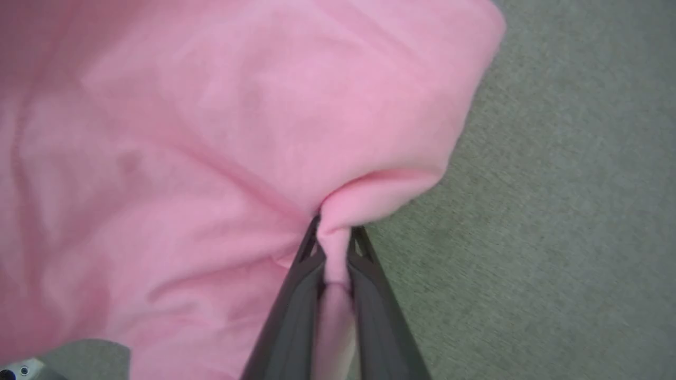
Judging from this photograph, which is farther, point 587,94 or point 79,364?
point 587,94

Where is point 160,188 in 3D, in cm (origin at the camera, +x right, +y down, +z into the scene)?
(-7.2, 0.0, 10.6)

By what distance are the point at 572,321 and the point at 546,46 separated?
0.484ft

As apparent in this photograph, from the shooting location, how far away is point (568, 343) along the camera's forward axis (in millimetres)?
134

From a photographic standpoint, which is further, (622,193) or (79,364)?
(622,193)

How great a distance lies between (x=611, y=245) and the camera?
0.449 ft

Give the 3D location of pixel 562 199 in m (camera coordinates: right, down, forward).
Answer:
(0.118, 0.006, 0.131)

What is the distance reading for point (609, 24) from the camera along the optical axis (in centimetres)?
14.4

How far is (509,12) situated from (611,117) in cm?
8.4

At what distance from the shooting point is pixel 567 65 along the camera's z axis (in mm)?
134

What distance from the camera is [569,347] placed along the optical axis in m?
0.13

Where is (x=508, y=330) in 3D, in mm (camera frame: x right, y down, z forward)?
(87, 72, 128)

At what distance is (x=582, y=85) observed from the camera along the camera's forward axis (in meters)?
0.14

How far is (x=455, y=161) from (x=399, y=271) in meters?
0.06

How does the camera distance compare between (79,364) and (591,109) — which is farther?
(591,109)

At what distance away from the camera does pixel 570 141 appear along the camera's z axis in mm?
132

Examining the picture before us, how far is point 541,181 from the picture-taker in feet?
0.42

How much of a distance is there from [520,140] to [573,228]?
0.06m

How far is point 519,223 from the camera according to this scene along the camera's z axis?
12.7 centimetres

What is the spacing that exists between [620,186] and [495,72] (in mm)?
101

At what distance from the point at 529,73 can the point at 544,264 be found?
0.10 metres
